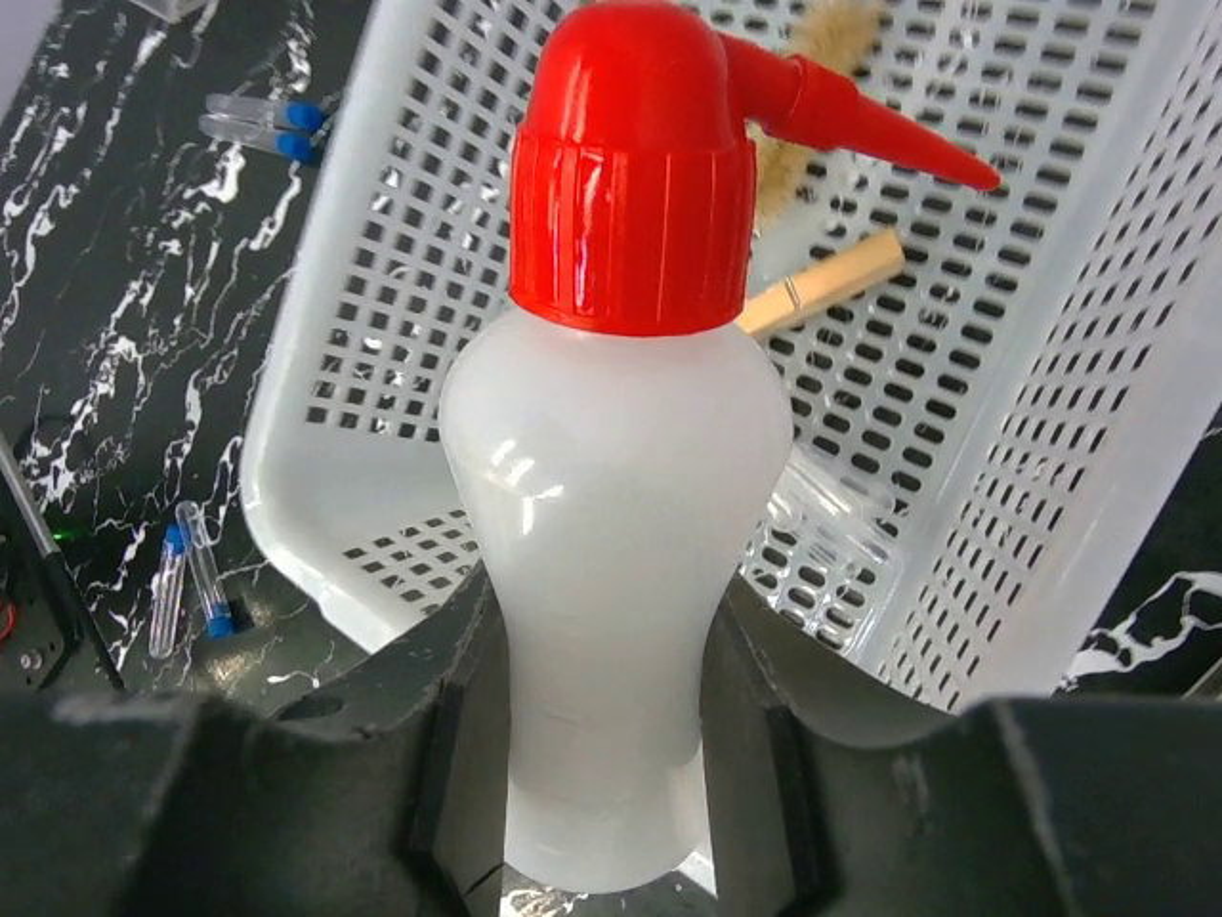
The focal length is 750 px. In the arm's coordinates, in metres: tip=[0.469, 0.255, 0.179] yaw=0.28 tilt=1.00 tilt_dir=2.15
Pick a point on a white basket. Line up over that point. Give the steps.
White basket: at (344, 518)
Where the gripper would land: (783, 537)
Gap right in the picture ≈ -0.154 m
Gap up in the picture ≈ 0.009 m
Picture right, in the arm's axes = (cos(yaw), sin(yaw)) = (cos(0.28), sin(0.28)) = (0.961, 0.276)
Picture up, in the arm's axes = (-sin(yaw), cos(yaw)) = (-0.276, 0.961)
Move = gap right × picture right + gap up × picture up = -0.154 × (0.961, 0.276) + 0.009 × (-0.276, 0.961) = (-0.150, -0.034) m
New position = tip + move = (0.469, 0.255) + (-0.150, -0.034) = (0.319, 0.221) m
Length of the move = √((-0.150)² + (-0.034)²) = 0.154 m
Lined up before the move (within 0.02 m)? 0.154 ≥ 0.02, so no
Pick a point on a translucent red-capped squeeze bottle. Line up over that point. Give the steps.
Translucent red-capped squeeze bottle: at (610, 535)
Where the gripper would land: (783, 537)
Gap right in the picture ≈ 0.024 m (as if seen from straight overhead; perspective puts the point's pixel left of the landing spot)
Gap up in the picture ≈ 0.008 m
Picture right, in the arm's axes = (cos(yaw), sin(yaw)) = (cos(0.28), sin(0.28)) = (0.961, 0.276)
Picture up, in the arm's axes = (-sin(yaw), cos(yaw)) = (-0.276, 0.961)
Move = gap right × picture right + gap up × picture up = 0.024 × (0.961, 0.276) + 0.008 × (-0.276, 0.961) = (0.021, 0.014) m
New position = tip + move = (0.469, 0.255) + (0.021, 0.014) = (0.490, 0.269) m
Length of the move = √(0.021² + 0.014²) = 0.025 m
Lined up before the move (within 0.02 m)? 0.025 ≥ 0.02, so no
